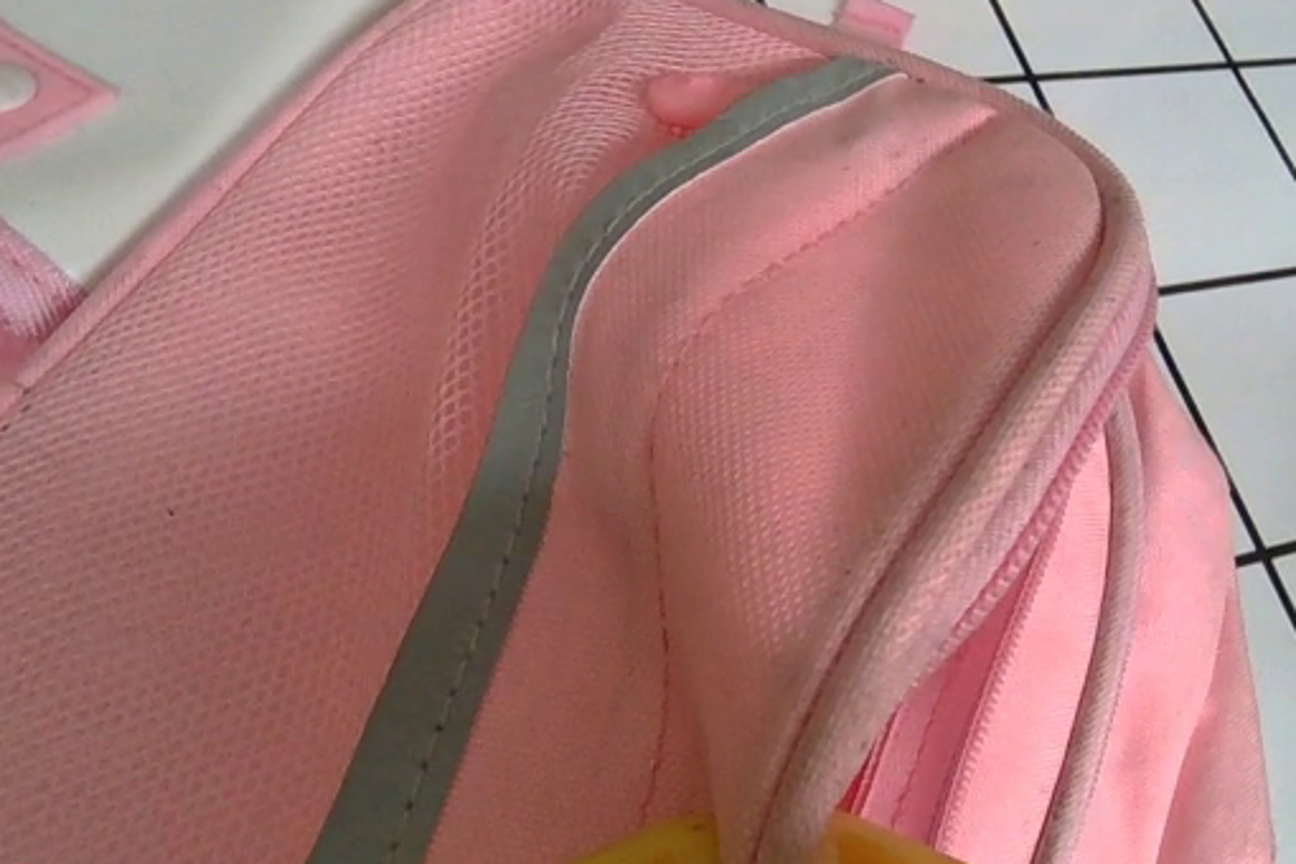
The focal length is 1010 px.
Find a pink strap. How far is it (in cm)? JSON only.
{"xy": [862, 11], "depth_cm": 37.9}
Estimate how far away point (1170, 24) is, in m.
0.418
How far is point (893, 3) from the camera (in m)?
0.385
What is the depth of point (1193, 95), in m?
0.403
